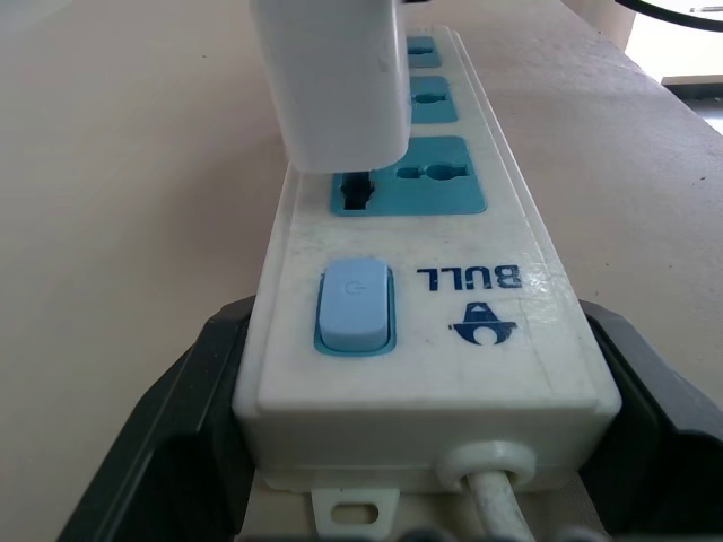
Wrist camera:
Q1. What is the depth separation between the pale blue switch at pixel x=356, y=306 and the spot at x=589, y=132, the farther of the two?
A1. 112 mm

Q2. how far the power strip at pixel x=452, y=282 from the pale blue switch at pixel x=356, y=306
A2. 19 mm

Q3. Need depth of the power strip at pixel x=452, y=282 from the camera.
A3. 79 mm

Q4. In this picture, how far from the camera is the spot at x=410, y=402?
A4. 63 mm

Q5. Determine the distance from the spot at x=341, y=478 to the spot at x=589, y=132.
A5. 172 mm

